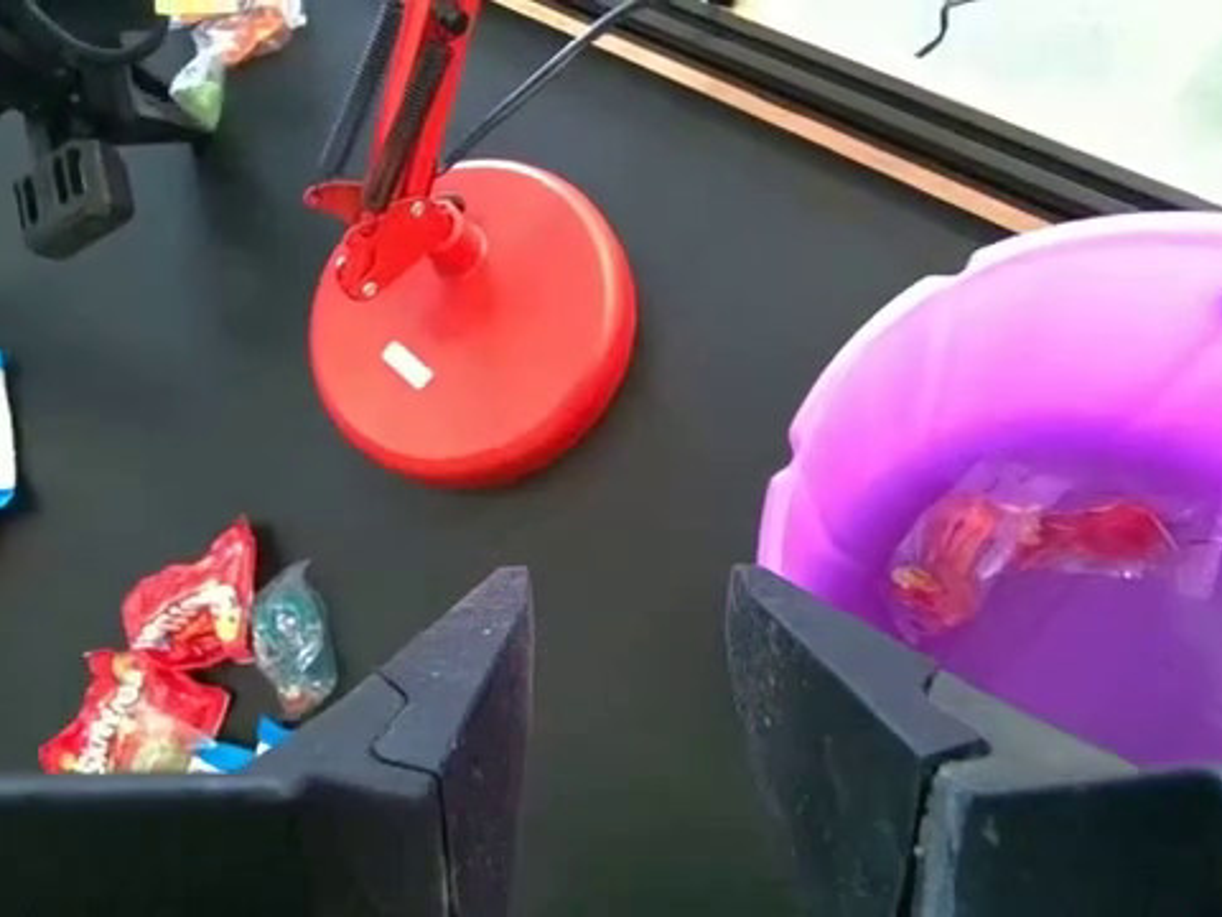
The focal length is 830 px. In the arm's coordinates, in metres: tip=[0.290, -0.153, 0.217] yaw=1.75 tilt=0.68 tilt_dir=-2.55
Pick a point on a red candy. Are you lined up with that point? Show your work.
Red candy: at (187, 602)
Where the gripper would land if lowered straight down: (774, 653)
Error right in the image ≈ -0.251 m
Error up in the image ≈ 0.022 m
Image right, in the arm's axes = (cos(yaw), sin(yaw)) = (cos(1.75), sin(1.75)) = (-0.178, 0.984)
Image up, in the arm's axes = (-sin(yaw), cos(yaw)) = (-0.984, -0.178)
Move = error right × image right + error up × image up = -0.251 × (-0.178, 0.984) + 0.022 × (-0.984, -0.178) = (0.023, -0.251) m
Target = tip + move = (0.290, -0.153) + (0.023, -0.251) = (0.313, -0.404) m
Length of the move = √(0.023² + (-0.251)²) = 0.252 m
Lined up (within 0.02 m)? 0.252 ≥ 0.02, so no
